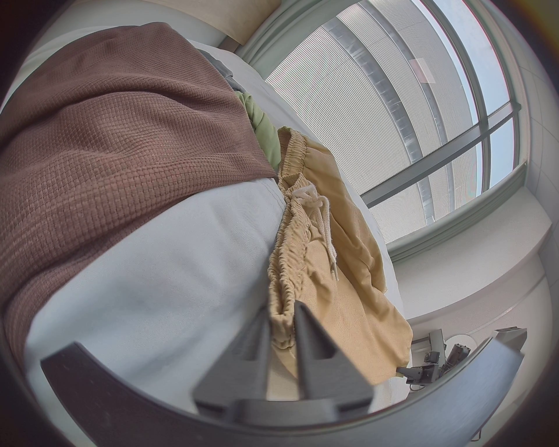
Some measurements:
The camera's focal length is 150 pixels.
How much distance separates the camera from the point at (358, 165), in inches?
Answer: ~46.9 in
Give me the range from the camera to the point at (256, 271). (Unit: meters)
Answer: ~0.092 m
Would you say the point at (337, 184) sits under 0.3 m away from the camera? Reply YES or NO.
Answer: YES
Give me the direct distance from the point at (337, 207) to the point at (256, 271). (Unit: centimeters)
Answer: ~15.4 cm
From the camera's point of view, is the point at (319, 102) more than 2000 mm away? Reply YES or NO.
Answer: NO
